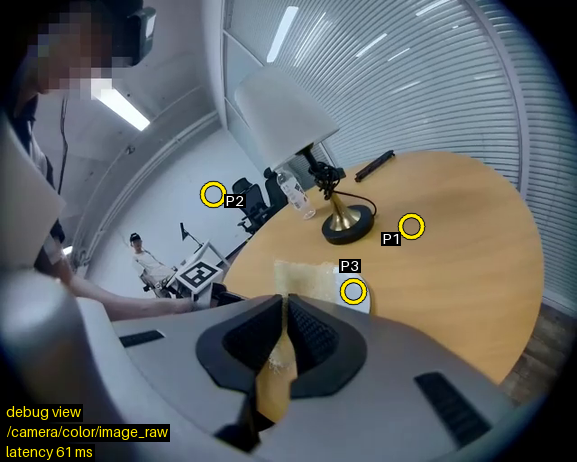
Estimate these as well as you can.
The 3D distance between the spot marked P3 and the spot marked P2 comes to 341.5cm.
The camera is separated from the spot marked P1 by 20.5cm.
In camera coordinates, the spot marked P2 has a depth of 290.0cm.
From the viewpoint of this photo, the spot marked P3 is 18.5cm away.
